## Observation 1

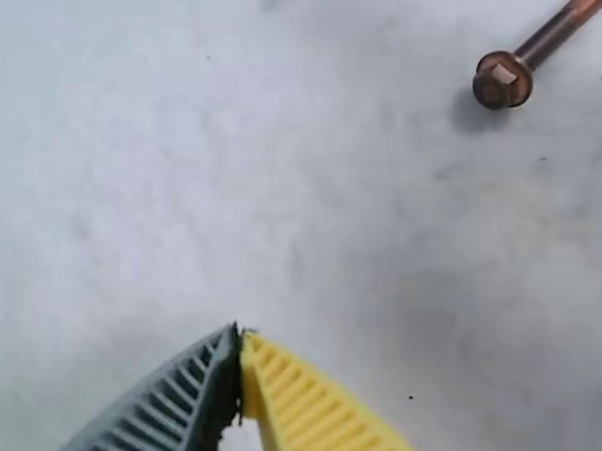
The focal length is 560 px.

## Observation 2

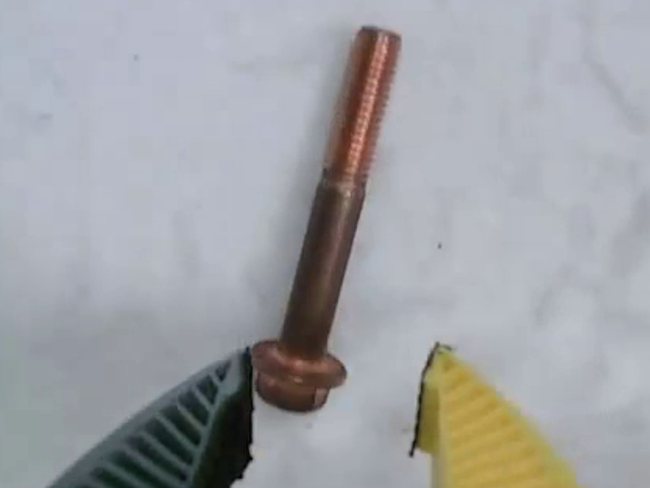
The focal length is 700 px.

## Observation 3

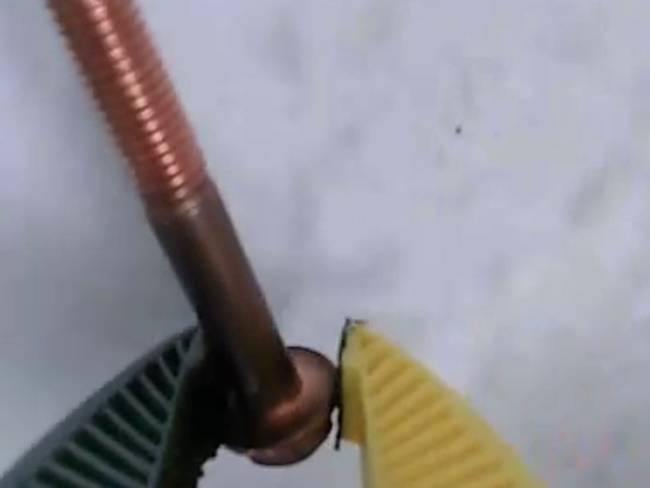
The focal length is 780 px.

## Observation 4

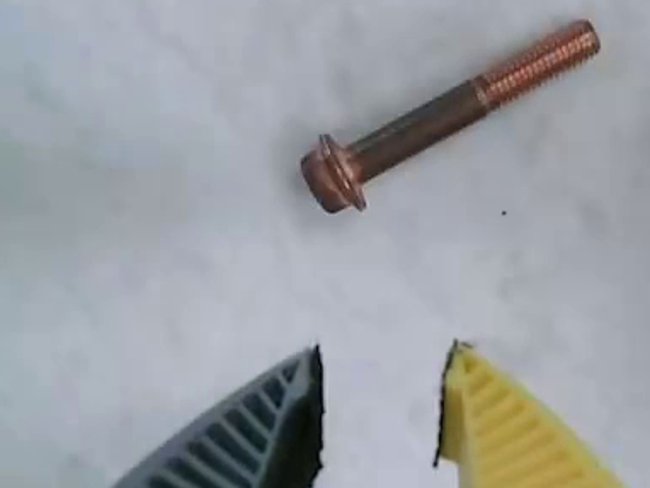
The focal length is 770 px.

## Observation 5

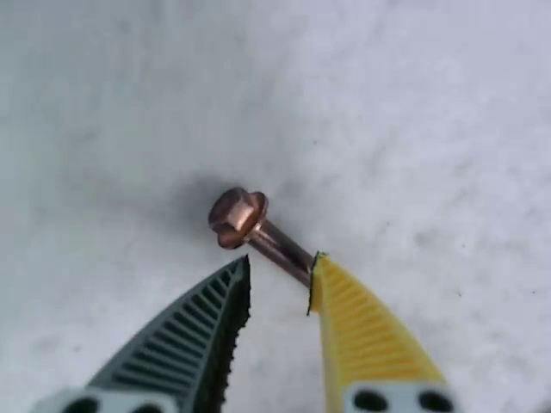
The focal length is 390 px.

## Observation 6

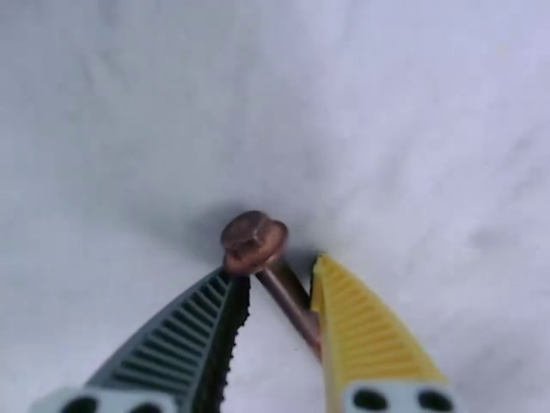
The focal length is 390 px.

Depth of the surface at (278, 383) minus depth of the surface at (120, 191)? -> About 3 cm
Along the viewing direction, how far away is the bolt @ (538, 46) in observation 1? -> About 19 cm
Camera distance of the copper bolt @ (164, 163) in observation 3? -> About 10 cm
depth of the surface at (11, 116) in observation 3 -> About 13 cm
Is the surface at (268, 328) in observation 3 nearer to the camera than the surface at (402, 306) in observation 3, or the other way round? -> The surface at (268, 328) in observation 3
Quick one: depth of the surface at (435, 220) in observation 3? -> About 14 cm
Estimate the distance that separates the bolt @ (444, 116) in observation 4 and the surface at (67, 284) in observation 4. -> About 11 cm
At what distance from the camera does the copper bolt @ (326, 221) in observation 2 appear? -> About 15 cm
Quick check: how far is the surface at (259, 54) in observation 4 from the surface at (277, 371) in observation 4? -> About 10 cm
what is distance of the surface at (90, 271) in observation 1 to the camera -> About 18 cm
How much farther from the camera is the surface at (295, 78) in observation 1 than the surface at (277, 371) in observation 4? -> 8 cm
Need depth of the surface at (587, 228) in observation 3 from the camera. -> About 14 cm
